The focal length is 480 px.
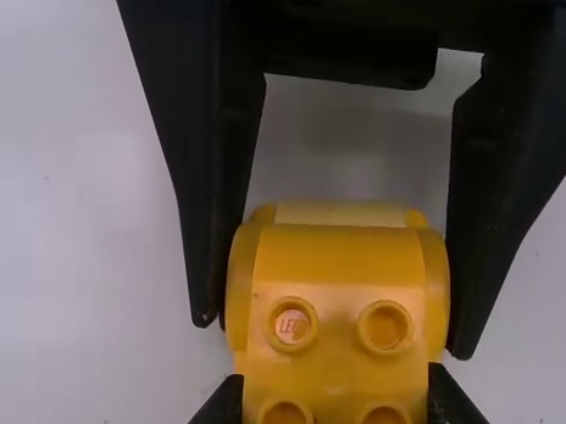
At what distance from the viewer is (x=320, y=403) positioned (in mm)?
80

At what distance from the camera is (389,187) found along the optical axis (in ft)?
0.510

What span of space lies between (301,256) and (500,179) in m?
0.045

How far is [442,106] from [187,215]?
104mm

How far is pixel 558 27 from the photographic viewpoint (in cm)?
8.4

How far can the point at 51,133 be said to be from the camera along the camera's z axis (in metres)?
0.172

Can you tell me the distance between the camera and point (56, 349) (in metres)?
0.145

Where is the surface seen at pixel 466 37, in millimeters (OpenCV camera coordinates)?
(41, -39, 104)

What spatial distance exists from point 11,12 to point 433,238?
186 millimetres

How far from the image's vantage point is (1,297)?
152 mm

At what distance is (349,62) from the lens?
13.2cm

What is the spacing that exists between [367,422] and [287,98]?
12.0 cm

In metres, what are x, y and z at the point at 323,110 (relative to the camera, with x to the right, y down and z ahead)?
(0.015, -0.036, 0.168)

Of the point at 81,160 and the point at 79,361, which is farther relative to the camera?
the point at 81,160

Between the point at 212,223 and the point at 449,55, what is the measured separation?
0.118 meters

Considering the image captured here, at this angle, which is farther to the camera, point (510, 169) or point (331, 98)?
point (331, 98)

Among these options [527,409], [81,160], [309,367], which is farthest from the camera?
[81,160]

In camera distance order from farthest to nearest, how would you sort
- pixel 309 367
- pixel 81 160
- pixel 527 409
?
pixel 81 160, pixel 527 409, pixel 309 367

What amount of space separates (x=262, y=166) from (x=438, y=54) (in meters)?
0.078

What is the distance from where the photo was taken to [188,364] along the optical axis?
0.460ft

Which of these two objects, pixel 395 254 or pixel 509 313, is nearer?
pixel 395 254

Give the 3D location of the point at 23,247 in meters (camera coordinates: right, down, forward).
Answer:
(-0.082, 0.012, 0.157)

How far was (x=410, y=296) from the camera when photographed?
8.5 centimetres
